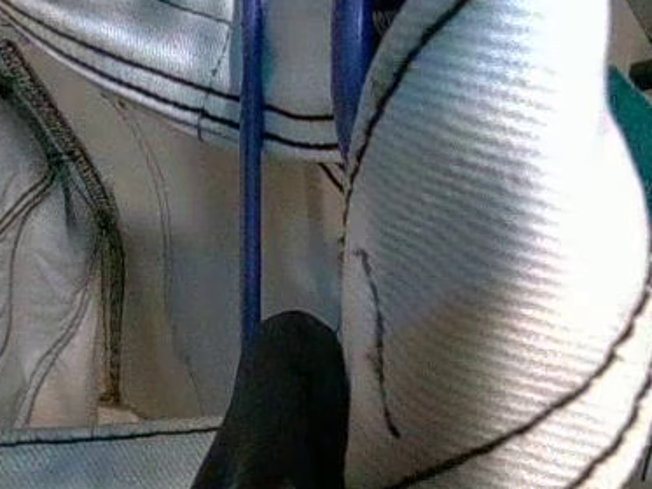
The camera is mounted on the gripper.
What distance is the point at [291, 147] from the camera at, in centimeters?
About 12.4 cm from the camera.

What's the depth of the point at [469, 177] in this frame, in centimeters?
Roughly 5.9 cm.

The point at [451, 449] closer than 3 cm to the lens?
No

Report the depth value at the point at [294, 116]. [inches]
4.8 in or so.

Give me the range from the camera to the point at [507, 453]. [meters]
About 0.055 m from the camera.

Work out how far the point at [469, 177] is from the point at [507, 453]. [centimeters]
About 2.2 cm.

